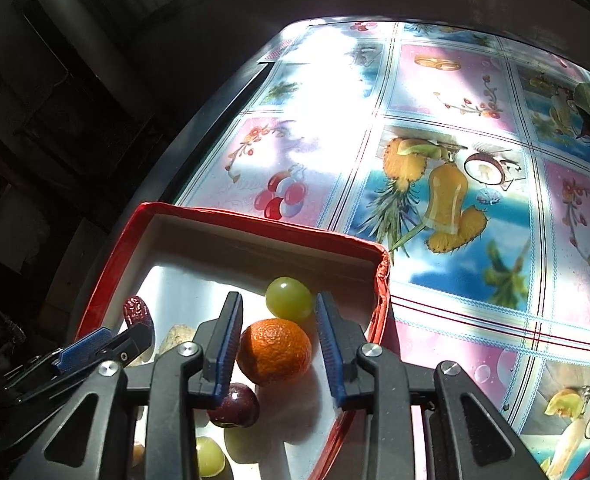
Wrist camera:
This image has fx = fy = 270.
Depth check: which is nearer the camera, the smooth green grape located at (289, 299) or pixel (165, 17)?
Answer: the smooth green grape located at (289, 299)
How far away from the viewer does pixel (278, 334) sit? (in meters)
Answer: 0.113 m
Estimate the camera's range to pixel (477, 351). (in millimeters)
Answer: 107 mm
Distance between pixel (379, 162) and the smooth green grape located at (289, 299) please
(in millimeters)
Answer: 119 mm
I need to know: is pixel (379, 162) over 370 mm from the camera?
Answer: no
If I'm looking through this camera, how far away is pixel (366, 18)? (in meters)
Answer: 0.311 m
